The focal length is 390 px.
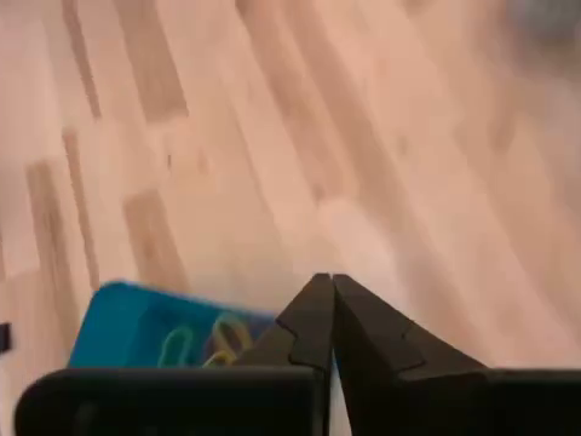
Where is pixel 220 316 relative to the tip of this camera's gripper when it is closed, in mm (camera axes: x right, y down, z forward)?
(-66, 58, 200)

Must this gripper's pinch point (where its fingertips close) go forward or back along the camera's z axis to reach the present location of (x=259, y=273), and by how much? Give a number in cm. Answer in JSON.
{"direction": "forward", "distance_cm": 24.5}

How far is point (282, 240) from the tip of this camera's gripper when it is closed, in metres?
0.255

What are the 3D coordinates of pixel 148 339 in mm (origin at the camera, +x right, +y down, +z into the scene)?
(-122, 104, 337)

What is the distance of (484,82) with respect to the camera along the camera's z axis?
404 millimetres

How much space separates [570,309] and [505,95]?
216 millimetres

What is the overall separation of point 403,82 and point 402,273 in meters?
0.201

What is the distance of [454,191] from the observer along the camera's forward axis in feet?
1.208

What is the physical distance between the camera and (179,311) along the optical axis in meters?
0.329

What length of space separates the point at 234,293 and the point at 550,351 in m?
0.270

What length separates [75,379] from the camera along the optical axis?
0.036m

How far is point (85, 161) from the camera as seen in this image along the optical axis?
401 mm

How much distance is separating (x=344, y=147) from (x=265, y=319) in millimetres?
187

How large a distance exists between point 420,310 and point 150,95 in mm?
347

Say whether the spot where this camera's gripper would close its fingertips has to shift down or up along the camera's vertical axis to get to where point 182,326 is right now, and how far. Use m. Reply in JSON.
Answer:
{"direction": "down", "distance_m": 0.074}

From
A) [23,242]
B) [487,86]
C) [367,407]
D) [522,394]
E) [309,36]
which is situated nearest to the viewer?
[522,394]

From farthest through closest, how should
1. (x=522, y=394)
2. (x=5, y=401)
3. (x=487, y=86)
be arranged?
(x=487, y=86) → (x=5, y=401) → (x=522, y=394)

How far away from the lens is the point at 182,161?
0.395 metres

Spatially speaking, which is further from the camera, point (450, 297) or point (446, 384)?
point (450, 297)

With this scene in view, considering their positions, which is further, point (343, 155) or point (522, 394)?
point (343, 155)

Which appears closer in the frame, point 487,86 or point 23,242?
point 23,242

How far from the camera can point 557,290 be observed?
335 millimetres

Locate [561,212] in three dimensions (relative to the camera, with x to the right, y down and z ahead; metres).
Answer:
(0.248, -0.005, 0.356)

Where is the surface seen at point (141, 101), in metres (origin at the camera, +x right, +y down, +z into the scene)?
(-0.159, -0.124, 0.420)

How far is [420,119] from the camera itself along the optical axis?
0.395 metres

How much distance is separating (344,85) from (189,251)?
0.759 feet

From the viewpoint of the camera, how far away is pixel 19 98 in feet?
1.411
